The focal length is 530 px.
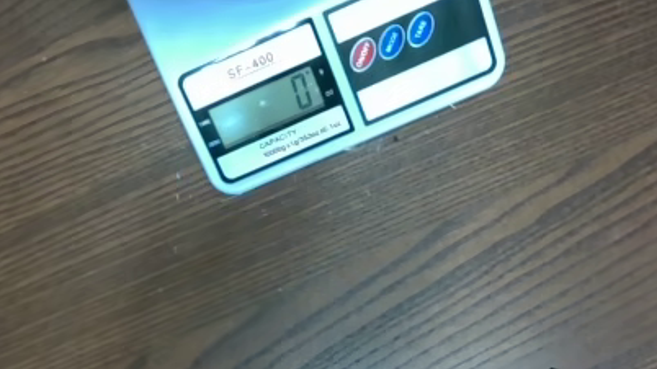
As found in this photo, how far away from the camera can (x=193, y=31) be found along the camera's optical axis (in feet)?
0.792

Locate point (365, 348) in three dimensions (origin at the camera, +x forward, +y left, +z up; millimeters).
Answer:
(286, -20, -90)

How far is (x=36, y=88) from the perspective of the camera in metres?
0.259

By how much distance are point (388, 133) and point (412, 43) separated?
46 millimetres

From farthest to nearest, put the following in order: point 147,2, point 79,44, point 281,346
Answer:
point 281,346 → point 79,44 → point 147,2

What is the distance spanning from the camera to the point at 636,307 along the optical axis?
297mm

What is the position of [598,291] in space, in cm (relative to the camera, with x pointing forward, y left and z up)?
(29.4, -14.5, -5.8)

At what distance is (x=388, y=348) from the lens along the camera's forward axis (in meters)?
0.287

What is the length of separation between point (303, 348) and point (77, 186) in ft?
0.482

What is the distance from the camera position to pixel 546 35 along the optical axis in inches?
10.95

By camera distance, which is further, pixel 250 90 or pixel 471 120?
pixel 471 120

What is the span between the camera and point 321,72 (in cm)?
25.2

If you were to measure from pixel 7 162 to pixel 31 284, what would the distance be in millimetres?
66

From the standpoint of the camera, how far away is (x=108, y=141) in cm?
26.4

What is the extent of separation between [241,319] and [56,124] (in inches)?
5.46

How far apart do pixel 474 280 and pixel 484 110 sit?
3.50 inches

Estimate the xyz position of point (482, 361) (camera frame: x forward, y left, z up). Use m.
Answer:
(0.293, -0.084, -0.098)

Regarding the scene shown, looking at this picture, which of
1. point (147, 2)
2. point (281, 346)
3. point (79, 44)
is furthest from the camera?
point (281, 346)

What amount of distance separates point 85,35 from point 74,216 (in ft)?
0.301

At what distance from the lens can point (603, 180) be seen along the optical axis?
0.288 metres

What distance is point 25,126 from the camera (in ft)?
0.852

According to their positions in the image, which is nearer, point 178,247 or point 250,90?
point 250,90

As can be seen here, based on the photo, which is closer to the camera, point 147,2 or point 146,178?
point 147,2
